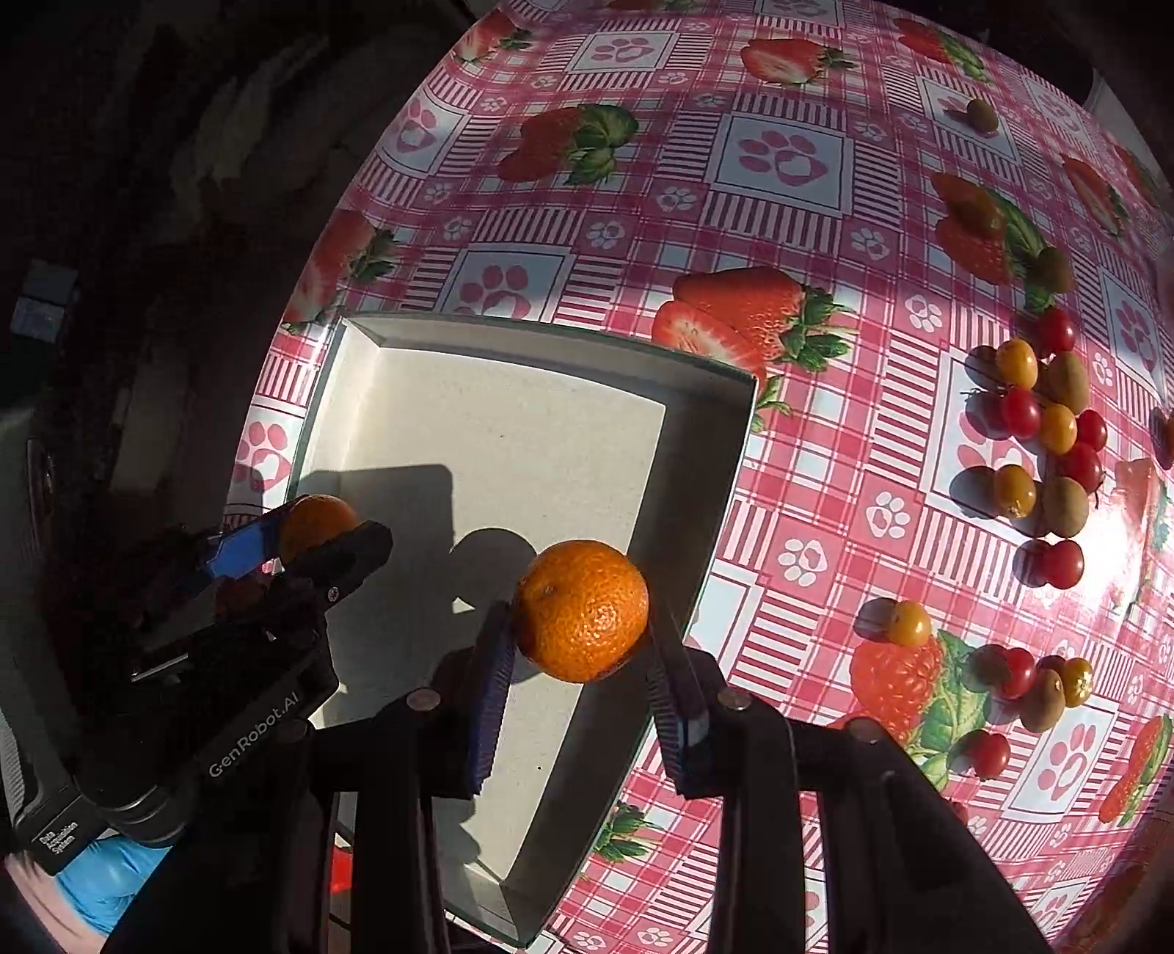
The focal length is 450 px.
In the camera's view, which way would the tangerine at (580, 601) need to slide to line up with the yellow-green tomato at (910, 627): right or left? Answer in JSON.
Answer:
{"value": "right"}
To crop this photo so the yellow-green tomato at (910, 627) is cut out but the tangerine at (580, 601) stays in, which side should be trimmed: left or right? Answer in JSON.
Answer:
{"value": "right"}
